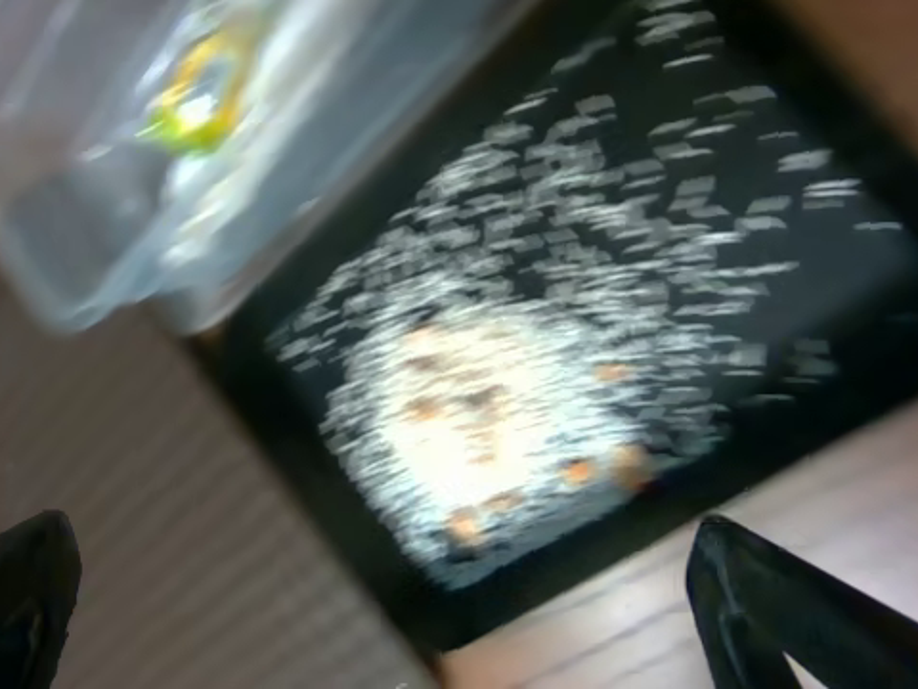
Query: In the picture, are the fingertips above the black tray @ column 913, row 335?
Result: No.
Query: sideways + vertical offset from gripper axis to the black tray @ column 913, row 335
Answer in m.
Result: You'd move 0.198 m right and 0.021 m down.
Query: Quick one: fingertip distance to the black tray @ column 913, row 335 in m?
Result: That's about 0.242 m.
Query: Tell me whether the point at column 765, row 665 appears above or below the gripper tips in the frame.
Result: In the frame, the point at column 765, row 665 is below the gripper tips.
